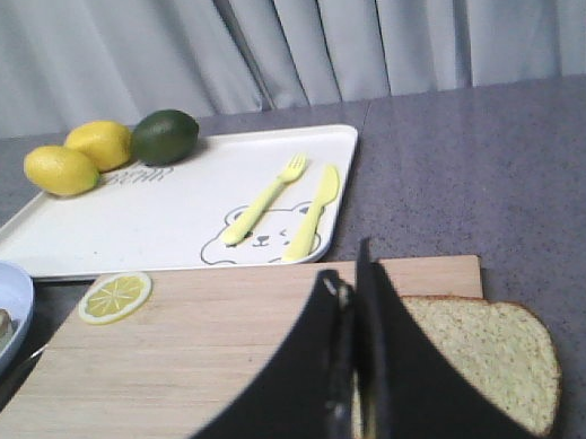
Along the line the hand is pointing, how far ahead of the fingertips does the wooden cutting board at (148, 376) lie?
About 20.9 cm

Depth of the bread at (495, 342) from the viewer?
About 33.6 cm

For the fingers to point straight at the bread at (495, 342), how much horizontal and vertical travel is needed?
Right 8.8 cm and down 15.1 cm

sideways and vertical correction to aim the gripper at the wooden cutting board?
Left 13.7 cm and down 20.5 cm

